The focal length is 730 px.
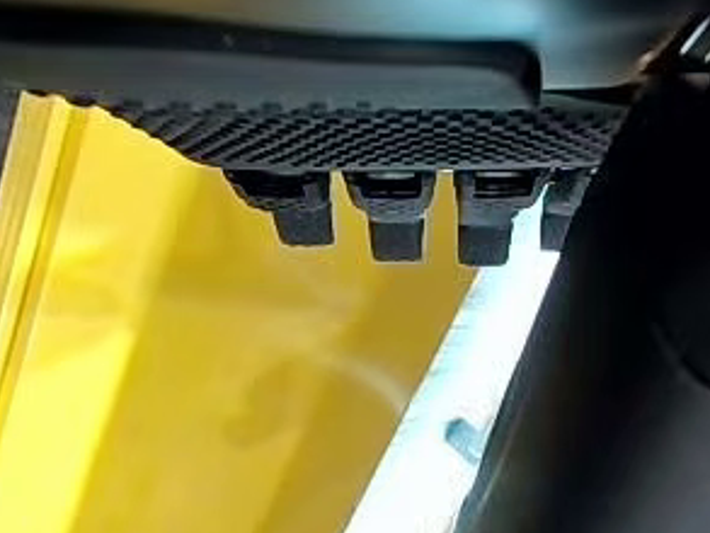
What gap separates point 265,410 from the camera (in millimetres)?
739

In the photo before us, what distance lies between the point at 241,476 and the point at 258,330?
19.0 cm

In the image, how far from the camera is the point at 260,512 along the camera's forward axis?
32.69 inches

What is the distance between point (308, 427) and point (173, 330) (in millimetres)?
239

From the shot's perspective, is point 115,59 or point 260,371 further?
point 260,371

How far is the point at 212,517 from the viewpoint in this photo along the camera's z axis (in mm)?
777

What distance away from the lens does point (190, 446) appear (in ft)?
2.302

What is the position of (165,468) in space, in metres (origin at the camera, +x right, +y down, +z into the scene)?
(-0.173, 0.188, 0.697)

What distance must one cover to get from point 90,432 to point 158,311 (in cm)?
12.0

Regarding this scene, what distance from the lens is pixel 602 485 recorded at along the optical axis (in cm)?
6.0

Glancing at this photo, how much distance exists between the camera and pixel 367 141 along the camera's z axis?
91mm

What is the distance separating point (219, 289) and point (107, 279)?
9.3 cm

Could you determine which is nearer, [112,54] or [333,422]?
[112,54]

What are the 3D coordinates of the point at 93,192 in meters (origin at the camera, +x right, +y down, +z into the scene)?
(-0.171, -0.048, 0.516)

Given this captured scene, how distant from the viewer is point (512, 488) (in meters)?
0.069

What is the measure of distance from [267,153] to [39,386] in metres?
0.540

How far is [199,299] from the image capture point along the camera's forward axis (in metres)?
0.617

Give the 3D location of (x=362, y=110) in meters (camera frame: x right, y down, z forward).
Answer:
(0.001, -0.015, 0.073)

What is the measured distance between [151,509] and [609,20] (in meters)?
0.742

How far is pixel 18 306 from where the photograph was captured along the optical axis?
52.8cm

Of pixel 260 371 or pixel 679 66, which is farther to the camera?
pixel 260 371
